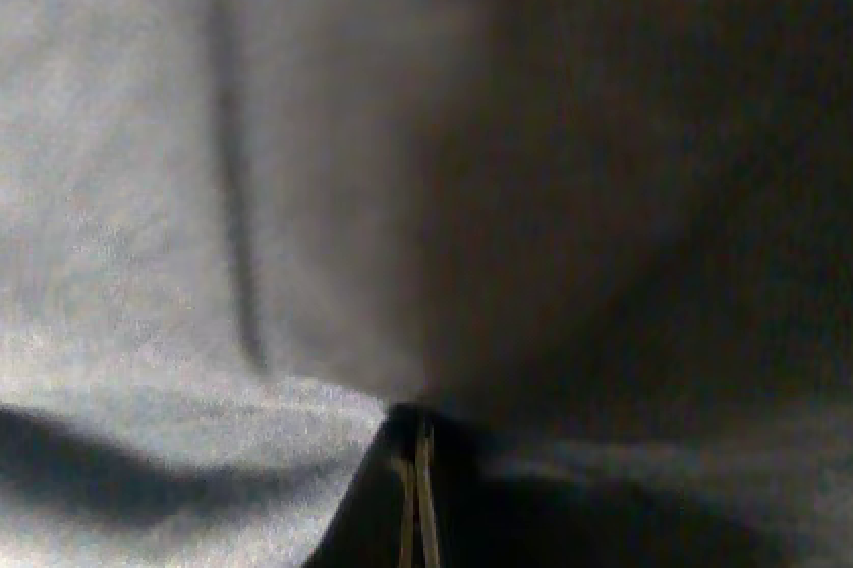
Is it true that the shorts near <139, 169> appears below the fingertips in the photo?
no

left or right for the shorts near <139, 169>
left

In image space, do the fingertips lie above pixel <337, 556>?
yes

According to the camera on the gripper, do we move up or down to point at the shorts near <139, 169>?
up

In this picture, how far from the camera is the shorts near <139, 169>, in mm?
approx. 109mm

